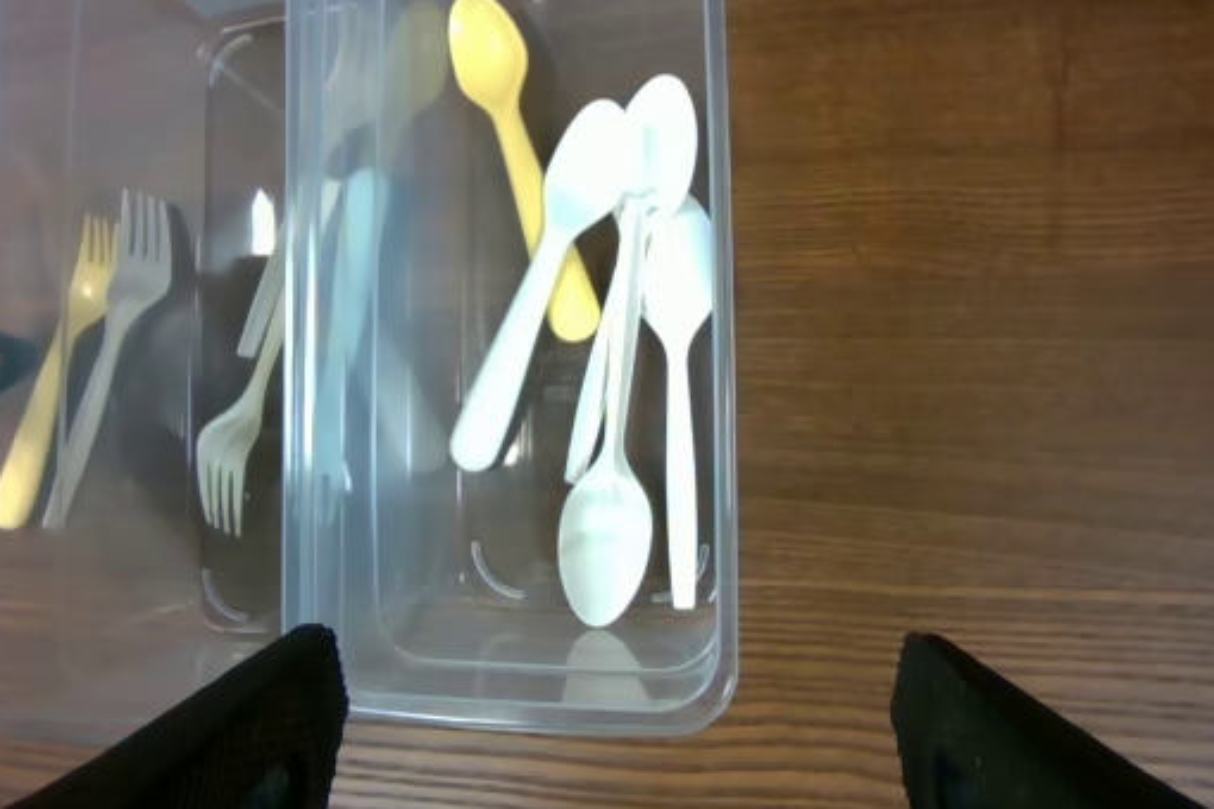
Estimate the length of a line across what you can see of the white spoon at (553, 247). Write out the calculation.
True span: about 15.7 cm
Opposite edges: (452, 455), (620, 111)
Span in pixels = sqrt((620 - 452)^2 + (455 - 111)^2) = 383 px
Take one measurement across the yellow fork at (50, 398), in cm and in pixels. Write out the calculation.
True span: about 15.8 cm
Opposite edges: (7, 529), (108, 225)
Span in pixels = sqrt((108 - 7)^2 + (529 - 225)^2) = 320 px
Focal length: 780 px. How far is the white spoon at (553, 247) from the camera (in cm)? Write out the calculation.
Distance = focal length * true span / span in pixels = 780 * 15.7 / 383 = 32.0 cm
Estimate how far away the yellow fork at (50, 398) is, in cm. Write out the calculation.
Distance = focal length * true span / span in pixels = 780 * 15.8 / 320 = 38.5 cm
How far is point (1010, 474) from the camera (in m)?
0.287
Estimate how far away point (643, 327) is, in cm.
31.5
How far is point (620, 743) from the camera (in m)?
0.308
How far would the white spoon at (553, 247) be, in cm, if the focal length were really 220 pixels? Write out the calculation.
Distance = focal length * true span / span in pixels = 220 * 15.7 / 383 = 9.0 cm
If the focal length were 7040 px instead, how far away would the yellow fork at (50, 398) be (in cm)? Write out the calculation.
Distance = focal length * true span / span in pixels = 7040 * 15.8 / 320 = 347.6 cm
